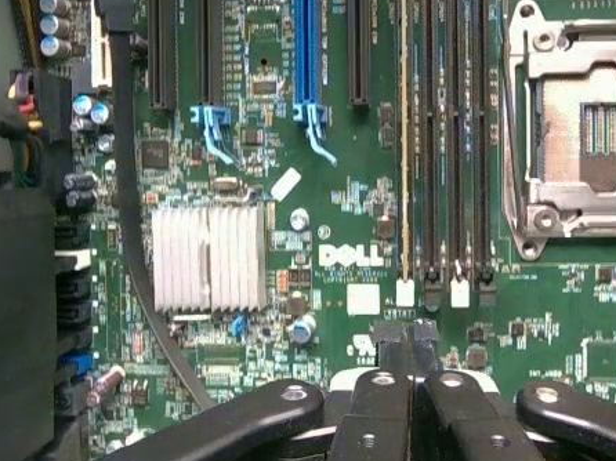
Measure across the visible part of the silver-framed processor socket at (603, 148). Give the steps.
True span ≈ 8.5 cm
Edge pixels: (602, 20), (604, 237)
Span in pixels = √((604 - 602)² + (237 - 20)²) = 217 px
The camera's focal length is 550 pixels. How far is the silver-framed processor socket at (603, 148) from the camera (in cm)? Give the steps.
Depth = focal length · true span / span in pixels = 550 · 8.5 / 217 = 21.5 cm
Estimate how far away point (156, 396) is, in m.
0.233
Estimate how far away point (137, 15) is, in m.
0.230
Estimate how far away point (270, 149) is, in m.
0.226
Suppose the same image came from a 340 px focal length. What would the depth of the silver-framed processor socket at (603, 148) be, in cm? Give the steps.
Depth = focal length · true span / span in pixels = 340 · 8.5 / 217 = 13.3 cm
